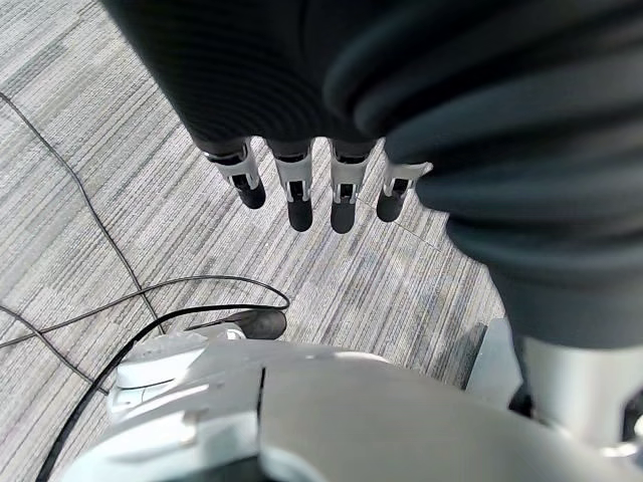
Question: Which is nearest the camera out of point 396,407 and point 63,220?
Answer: Point 396,407

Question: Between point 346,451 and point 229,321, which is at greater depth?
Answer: Point 229,321

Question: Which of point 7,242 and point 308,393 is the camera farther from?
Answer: Point 7,242

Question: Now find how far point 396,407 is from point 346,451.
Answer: 2 cm

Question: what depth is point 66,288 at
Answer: 46 cm

